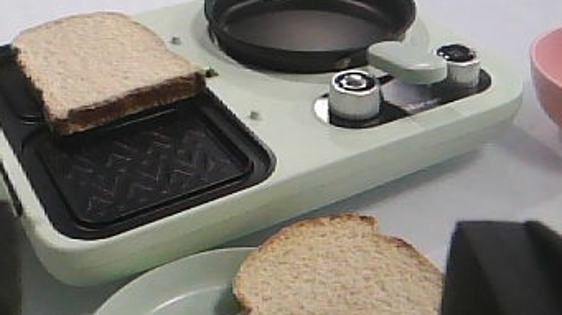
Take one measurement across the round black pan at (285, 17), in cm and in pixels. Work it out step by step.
Physical span ≈ 15.6 cm
Edge pixels: (206, 18), (414, 18)
Span in the image = 414 - 206 = 208 px
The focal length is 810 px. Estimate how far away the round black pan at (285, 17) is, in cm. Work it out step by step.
Distance = focal length × physical span / span in the image = 810 × 15.6 / 208 = 60.8 cm
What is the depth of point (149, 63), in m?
0.554
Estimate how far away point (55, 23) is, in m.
0.611
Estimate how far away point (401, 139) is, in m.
0.503
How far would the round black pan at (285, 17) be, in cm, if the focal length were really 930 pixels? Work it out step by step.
Distance = focal length × physical span / span in the image = 930 × 15.6 / 208 = 69.8 cm
